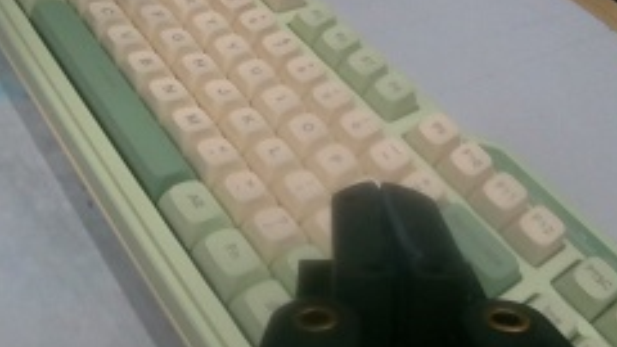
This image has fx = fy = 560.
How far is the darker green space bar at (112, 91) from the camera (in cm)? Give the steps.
True size ~ 1.7 cm
Edges: (90, 108), (126, 82)
Size in the image = sqrt((126 - 90)**2 + (108 - 82)**2) = 44 px
Distance = focal length * true size / size in the image = 560 * 1.7 / 44 = 21.6 cm
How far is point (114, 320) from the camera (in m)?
0.19
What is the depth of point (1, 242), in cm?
19.5
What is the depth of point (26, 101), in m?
0.24
